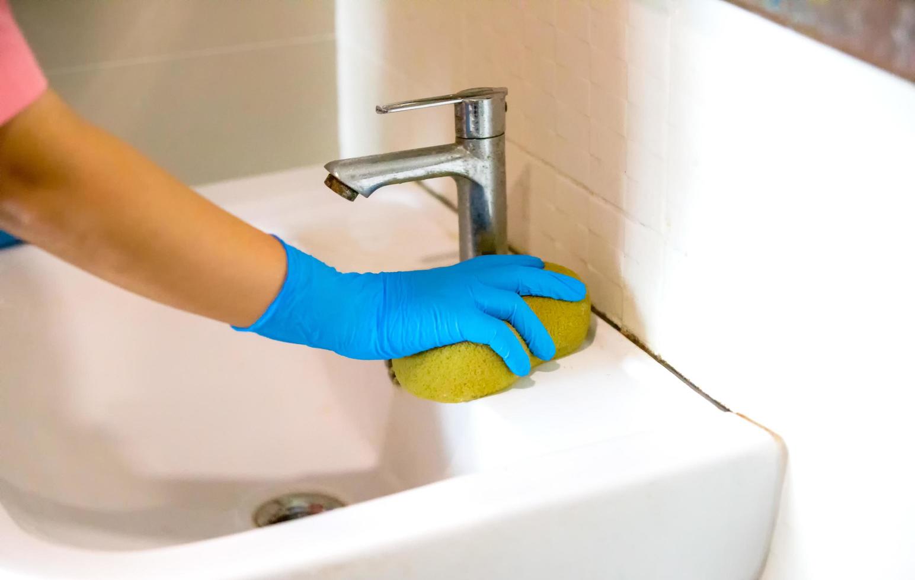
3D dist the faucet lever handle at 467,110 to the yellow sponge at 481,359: 7 inches
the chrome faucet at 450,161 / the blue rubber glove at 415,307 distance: 4 inches
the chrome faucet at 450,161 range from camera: 39 inches
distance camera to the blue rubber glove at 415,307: 37 inches
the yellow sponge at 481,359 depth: 37 inches
